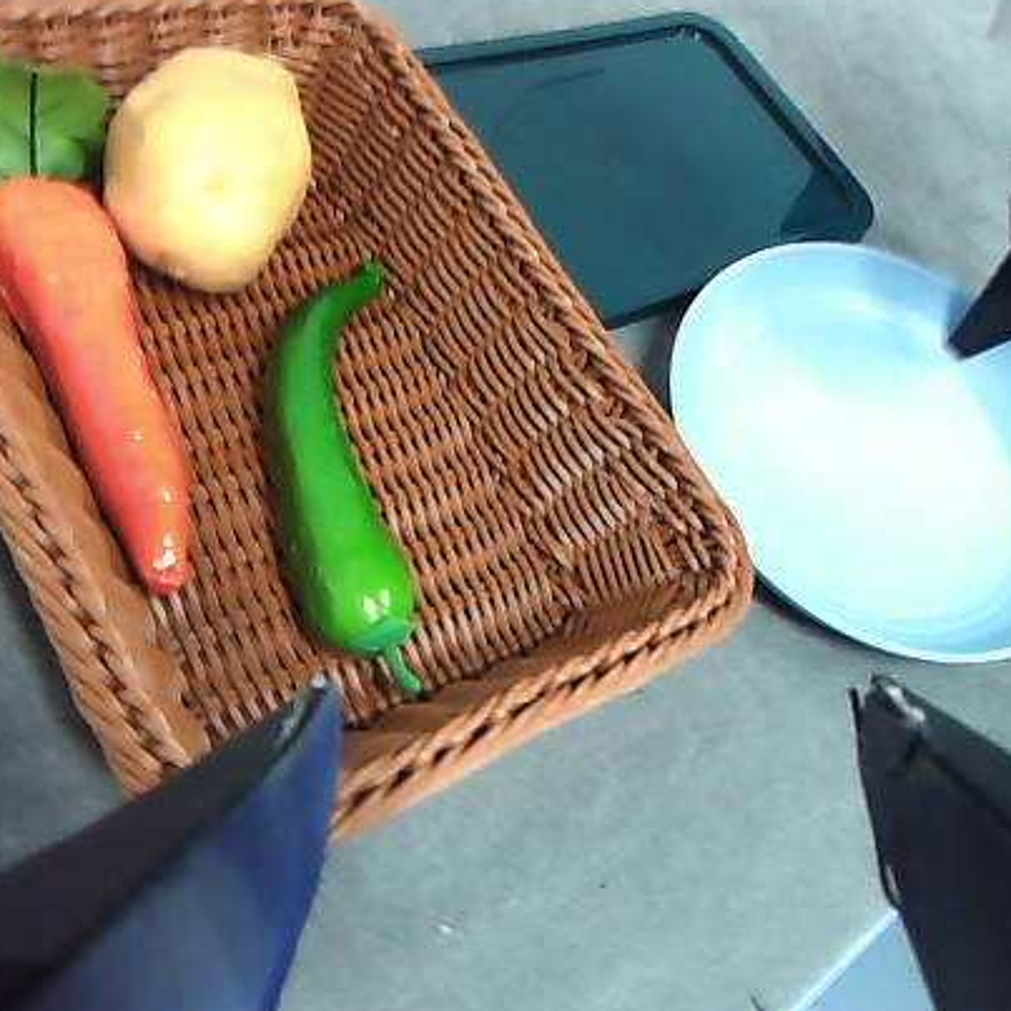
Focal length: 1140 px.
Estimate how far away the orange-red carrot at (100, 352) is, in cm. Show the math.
Actual size ≈ 12.0 cm
Edges: (14, 179), (192, 536)
Size in pixels = √((192 - 14)² + (536 - 179)²) = 399 px
Depth = focal length · actual size / size in pixels = 1140 · 12.0 / 399 = 34.3 cm
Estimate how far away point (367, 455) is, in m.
0.384
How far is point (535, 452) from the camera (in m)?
0.395
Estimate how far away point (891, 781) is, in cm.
11.8
